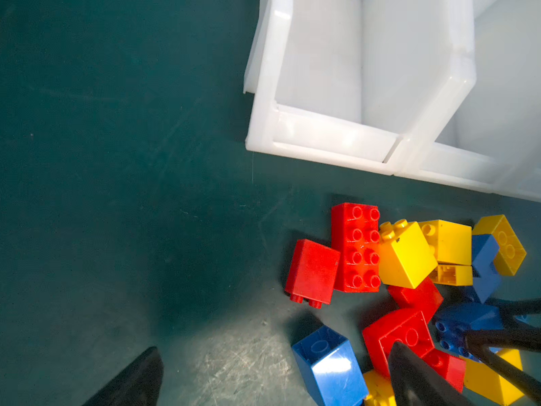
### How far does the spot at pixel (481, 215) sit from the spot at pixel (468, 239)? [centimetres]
8.5cm.

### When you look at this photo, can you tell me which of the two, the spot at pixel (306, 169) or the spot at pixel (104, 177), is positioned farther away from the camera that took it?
The spot at pixel (306, 169).

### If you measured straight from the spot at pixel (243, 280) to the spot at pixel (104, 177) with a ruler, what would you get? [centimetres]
10.9cm.

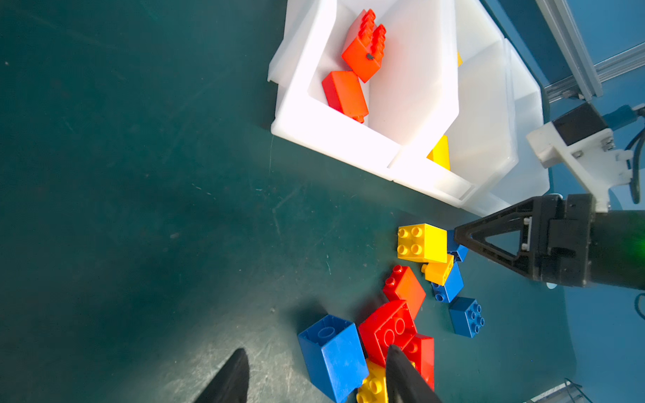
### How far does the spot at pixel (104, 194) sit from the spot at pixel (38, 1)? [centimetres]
9.3cm.

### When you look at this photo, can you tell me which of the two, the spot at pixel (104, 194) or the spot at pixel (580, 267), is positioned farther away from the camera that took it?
The spot at pixel (580, 267).

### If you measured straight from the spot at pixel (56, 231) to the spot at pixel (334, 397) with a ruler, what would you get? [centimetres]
17.4cm.

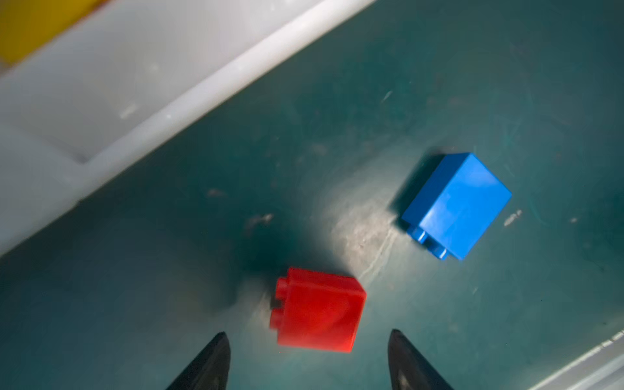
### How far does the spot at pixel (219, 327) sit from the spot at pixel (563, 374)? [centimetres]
24.5cm.

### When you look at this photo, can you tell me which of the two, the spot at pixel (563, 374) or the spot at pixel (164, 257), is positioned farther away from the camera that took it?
The spot at pixel (563, 374).

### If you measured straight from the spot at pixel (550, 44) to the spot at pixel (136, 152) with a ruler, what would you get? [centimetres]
20.1cm.

